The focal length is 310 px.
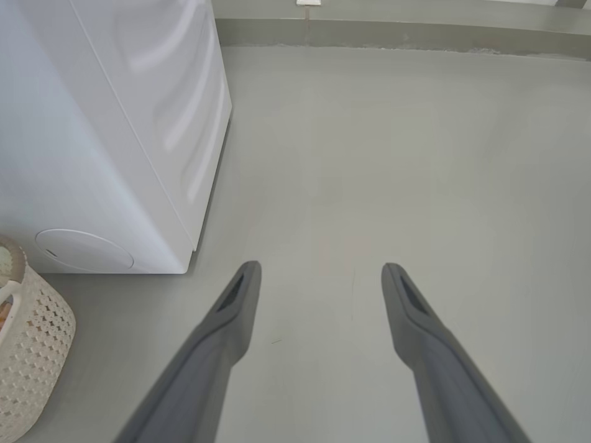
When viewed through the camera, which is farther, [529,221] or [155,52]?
[529,221]

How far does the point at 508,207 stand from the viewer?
47.7 centimetres

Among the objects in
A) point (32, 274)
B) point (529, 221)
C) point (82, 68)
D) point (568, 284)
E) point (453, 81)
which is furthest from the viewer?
point (453, 81)

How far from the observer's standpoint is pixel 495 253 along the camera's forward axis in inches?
16.82

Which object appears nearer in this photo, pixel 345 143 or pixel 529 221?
pixel 529 221

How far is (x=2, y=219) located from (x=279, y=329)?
1.058 ft

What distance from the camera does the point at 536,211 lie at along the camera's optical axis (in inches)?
18.50

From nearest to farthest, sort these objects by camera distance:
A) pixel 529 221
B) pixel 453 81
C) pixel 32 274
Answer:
pixel 32 274 → pixel 529 221 → pixel 453 81

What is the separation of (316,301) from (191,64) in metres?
0.362

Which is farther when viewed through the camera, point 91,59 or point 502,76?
point 502,76

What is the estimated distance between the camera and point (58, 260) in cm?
38.6

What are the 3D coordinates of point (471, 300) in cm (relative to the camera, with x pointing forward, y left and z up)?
(38.6, -23.2, -10.5)

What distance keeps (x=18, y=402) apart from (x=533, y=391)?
53.9 centimetres

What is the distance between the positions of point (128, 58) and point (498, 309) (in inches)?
19.64

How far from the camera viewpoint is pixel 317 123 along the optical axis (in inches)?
24.81

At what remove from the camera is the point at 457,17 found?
2.619 ft

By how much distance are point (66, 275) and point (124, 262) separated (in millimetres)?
118

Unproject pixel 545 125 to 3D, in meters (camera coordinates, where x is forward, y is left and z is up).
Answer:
(0.604, -0.532, 0.204)

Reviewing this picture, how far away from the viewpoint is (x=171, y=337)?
1.246ft

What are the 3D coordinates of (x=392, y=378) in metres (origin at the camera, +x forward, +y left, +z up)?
(0.334, -0.109, -0.176)

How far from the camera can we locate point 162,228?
13.66 inches

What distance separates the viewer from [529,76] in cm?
72.5

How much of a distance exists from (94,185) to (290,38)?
713mm
